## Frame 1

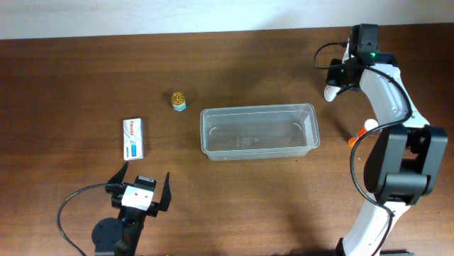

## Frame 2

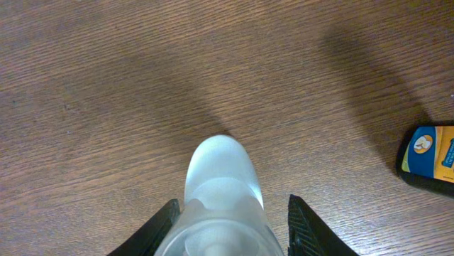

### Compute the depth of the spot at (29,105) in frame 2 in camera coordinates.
19.1 centimeters.

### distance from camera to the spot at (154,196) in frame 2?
18.5 centimeters.

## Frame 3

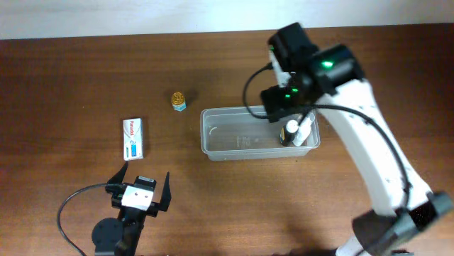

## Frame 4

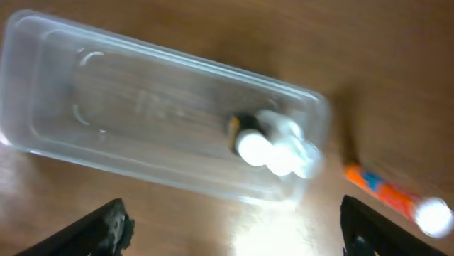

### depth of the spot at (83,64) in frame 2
19.0 centimeters.

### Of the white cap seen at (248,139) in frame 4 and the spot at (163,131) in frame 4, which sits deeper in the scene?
The spot at (163,131) in frame 4.

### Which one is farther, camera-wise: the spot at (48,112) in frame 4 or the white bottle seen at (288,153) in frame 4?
The spot at (48,112) in frame 4.

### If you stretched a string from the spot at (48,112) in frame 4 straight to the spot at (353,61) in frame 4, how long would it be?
43.8 centimeters.

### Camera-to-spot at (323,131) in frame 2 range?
18.2 centimeters.

